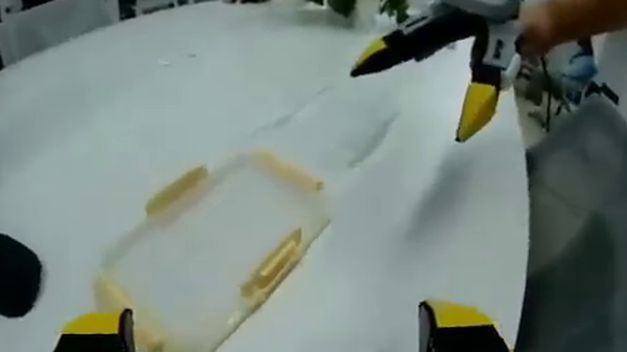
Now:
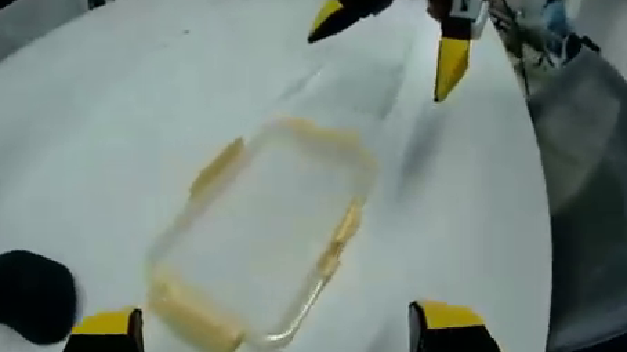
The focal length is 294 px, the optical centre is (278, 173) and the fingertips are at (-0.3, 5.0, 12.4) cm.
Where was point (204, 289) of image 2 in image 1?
[142, 296]
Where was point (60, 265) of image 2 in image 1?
[32, 253]
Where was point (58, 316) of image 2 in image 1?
[22, 294]
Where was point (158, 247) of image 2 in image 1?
[114, 252]
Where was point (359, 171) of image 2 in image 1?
[315, 210]
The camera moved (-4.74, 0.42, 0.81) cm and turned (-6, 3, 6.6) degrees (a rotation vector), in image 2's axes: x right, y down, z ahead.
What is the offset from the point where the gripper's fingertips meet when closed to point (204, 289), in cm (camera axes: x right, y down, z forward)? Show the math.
Same point in image 1: (142, 296)
Lens distortion: too large to triangulate
Estimated depth ~ 17.3 cm
Right of the camera ~ -4.7 cm
Down from the camera ~ 7.4 cm
Offset = (right, down, depth) - fingertips = (-4.7, 7.4, 17.3) - (-0.3, 5.0, 12.4) = (-4.4, 2.4, 4.9) cm
Would the fingertips close on that exact spot? no
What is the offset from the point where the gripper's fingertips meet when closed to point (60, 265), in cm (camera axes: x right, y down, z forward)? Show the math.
Same point in image 1: (32, 253)
Lens distortion: too large to triangulate
Estimated depth ~ 16.3 cm
Right of the camera ~ -16.0 cm
Down from the camera ~ 6.7 cm
Offset = (right, down, depth) - fingertips = (-16.0, 6.7, 16.3) - (-0.3, 5.0, 12.4) = (-15.7, 1.7, 3.9) cm
Would the fingertips close on that exact spot? no
